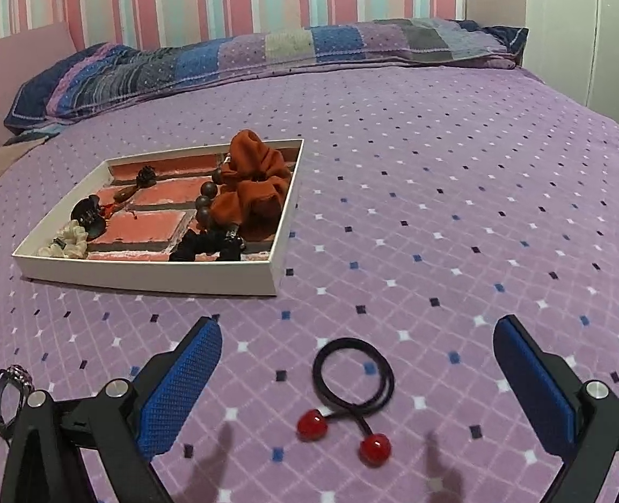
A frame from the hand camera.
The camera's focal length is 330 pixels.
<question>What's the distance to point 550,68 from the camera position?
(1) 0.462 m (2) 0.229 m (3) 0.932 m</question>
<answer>(3)</answer>
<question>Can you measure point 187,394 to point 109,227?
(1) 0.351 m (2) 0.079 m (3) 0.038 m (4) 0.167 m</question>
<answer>(1)</answer>
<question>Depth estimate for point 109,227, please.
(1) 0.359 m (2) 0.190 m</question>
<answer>(1)</answer>
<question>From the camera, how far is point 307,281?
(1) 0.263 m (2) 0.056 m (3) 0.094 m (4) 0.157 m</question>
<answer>(1)</answer>
